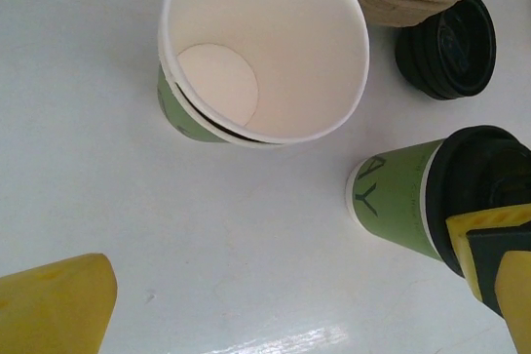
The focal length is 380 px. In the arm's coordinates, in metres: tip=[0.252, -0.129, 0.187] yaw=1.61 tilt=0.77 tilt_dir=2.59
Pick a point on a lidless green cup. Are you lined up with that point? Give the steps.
Lidless green cup: at (269, 33)
Where the gripper would land if lowered straight down: (177, 226)
Offset right in the image ≈ 0.035 m
Offset up in the image ≈ 0.110 m
Image right, in the arm's axes = (cos(yaw), sin(yaw)) = (cos(1.61), sin(1.61)) = (-0.039, 0.999)
Image up, in the arm's axes = (-sin(yaw), cos(yaw)) = (-0.999, -0.039)
Move = offset right × image right + offset up × image up = 0.035 × (-0.039, 0.999) + 0.110 × (-0.999, -0.039) = (-0.111, 0.031) m
Target = tip + move = (0.252, -0.129) + (-0.111, 0.031) = (0.141, -0.098) m
Distance to move = √((-0.111)² + 0.031²) = 0.115 m
Lined up (within 0.02 m)? 0.115 ≥ 0.02, so no
